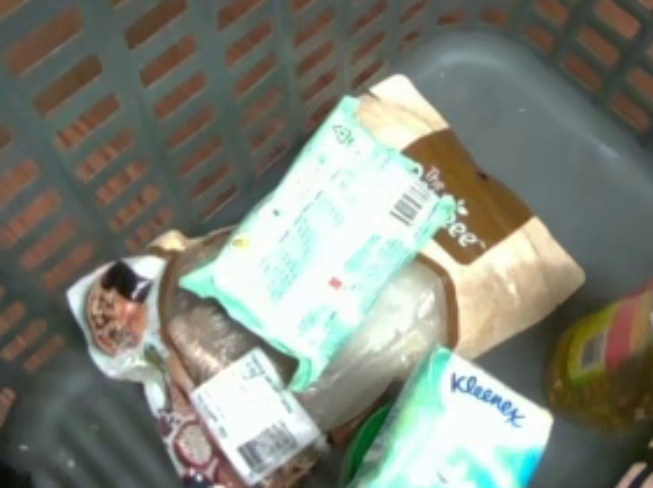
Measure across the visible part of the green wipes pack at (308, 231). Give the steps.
Actual size ≈ 6.5 cm
Edges: (269, 196), (377, 292)
Apparent size = sqrt((377 - 269)^2 + (292 - 196)^2) = 144 px
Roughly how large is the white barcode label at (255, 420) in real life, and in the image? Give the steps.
Actual size ≈ 4.9 cm
Edges: (221, 370), (285, 462)
Apparent size = sqrt((285 - 221)^2 + (462 - 370)^2) = 112 px
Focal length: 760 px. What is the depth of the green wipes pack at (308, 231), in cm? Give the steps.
Distance from the camera = focal length * actual size / apparent size = 760 * 6.5 / 144 = 34.3 cm
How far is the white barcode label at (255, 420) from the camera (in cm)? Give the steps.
Distance from the camera = focal length * actual size / apparent size = 760 * 4.9 / 112 = 33.3 cm
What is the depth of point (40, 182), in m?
0.262
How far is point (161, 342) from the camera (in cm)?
33.8
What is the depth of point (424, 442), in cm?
25.7
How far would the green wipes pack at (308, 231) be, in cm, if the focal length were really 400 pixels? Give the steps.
Distance from the camera = focal length * actual size / apparent size = 400 * 6.5 / 144 = 18.1 cm
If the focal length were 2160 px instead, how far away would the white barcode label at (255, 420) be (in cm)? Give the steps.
Distance from the camera = focal length * actual size / apparent size = 2160 * 4.9 / 112 = 94.5 cm
